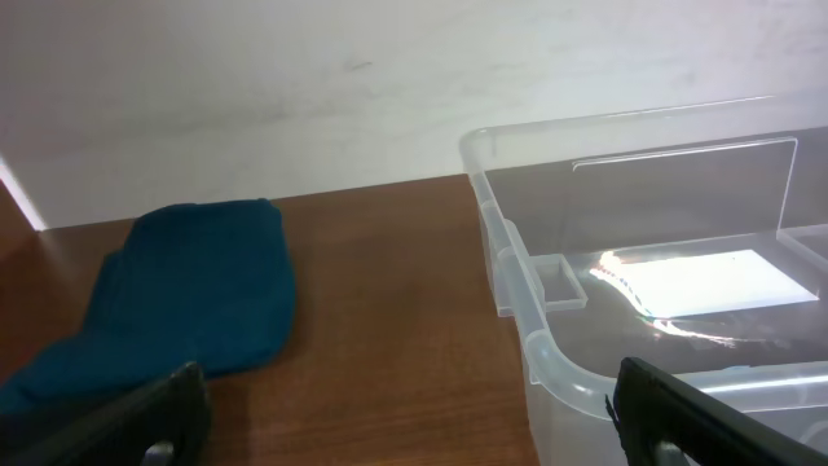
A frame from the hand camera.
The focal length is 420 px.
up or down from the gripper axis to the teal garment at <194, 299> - Down.
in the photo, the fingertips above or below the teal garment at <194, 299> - Below.
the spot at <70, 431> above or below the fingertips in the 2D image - Below.
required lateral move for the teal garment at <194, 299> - Left.
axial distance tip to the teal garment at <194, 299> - 22.8cm.
